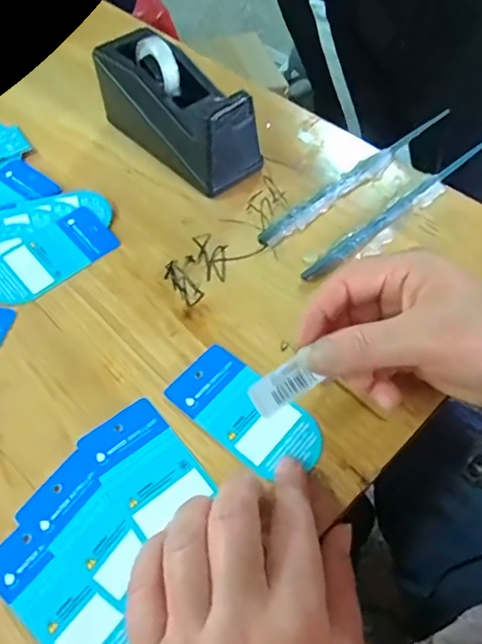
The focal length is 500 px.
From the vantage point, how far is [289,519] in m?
0.234

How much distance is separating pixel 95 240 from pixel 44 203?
54 millimetres

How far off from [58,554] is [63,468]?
0.044 m

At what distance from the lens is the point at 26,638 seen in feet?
0.766

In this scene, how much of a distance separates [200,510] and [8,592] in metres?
0.105

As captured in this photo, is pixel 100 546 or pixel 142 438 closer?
pixel 100 546

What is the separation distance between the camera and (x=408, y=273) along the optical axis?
25.8 cm

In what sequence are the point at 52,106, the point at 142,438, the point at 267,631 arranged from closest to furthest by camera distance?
the point at 267,631 → the point at 142,438 → the point at 52,106

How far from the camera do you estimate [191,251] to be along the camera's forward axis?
1.212 feet

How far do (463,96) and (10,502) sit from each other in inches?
27.74

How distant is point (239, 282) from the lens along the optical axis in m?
0.352

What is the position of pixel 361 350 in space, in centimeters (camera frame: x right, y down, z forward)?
(6.0, 1.4, 25.4)

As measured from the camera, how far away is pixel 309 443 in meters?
0.283

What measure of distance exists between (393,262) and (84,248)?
224mm

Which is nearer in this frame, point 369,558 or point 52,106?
point 52,106

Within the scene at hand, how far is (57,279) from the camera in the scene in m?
0.358

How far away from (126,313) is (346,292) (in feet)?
0.501

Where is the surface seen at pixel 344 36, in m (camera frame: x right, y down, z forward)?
(0.153, -0.421, 0.747)

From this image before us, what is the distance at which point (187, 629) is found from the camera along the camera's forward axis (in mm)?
202

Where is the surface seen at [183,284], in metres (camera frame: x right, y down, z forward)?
(-0.040, -0.026, 0.352)

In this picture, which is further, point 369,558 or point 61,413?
point 369,558

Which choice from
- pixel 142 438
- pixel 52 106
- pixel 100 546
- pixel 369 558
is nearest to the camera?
pixel 100 546

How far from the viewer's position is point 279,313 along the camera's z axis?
13.16 inches
